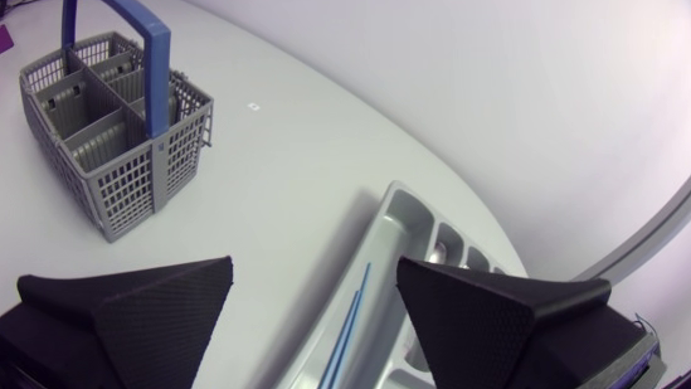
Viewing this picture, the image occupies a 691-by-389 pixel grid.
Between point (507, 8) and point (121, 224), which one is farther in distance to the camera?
point (507, 8)

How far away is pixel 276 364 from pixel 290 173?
0.258m

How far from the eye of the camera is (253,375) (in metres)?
0.222

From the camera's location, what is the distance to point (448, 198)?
580mm

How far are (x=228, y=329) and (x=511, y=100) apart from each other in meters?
0.670

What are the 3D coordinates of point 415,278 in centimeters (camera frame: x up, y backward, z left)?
(-2.8, -9.3, -2.4)

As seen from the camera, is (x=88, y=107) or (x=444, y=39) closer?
(x=88, y=107)

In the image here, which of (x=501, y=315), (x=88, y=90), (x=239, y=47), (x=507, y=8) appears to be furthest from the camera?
(x=239, y=47)

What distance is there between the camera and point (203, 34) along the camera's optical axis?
21.28 inches

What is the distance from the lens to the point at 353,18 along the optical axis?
56.6 centimetres

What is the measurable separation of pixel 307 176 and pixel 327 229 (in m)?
0.090

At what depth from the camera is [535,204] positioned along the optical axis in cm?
65.4

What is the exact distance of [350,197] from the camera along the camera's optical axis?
17.12 inches

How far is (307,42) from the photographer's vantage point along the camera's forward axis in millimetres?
633

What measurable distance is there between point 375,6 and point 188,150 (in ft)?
1.690

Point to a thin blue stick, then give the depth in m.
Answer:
(346, 325), 0.297 m

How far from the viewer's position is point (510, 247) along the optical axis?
602mm

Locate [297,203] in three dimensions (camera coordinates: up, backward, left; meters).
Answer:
(-0.012, -0.378, 0.064)
